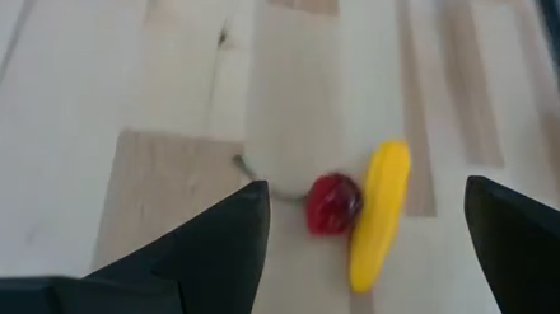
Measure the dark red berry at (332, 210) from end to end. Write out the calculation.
Actual span ~ 2.3 cm
Edges: (332, 173), (332, 235)
Apparent span = 235 - 173 = 62 px
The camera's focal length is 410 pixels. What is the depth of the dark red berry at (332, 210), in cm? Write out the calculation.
Depth = focal length * actual span / apparent span = 410 * 2.3 / 62 = 15.2 cm
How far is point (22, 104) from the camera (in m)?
0.148
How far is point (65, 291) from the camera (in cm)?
3.7
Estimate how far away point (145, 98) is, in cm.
16.3
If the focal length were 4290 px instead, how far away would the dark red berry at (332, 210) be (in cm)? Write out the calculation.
Depth = focal length * actual span / apparent span = 4290 * 2.3 / 62 = 159.1 cm
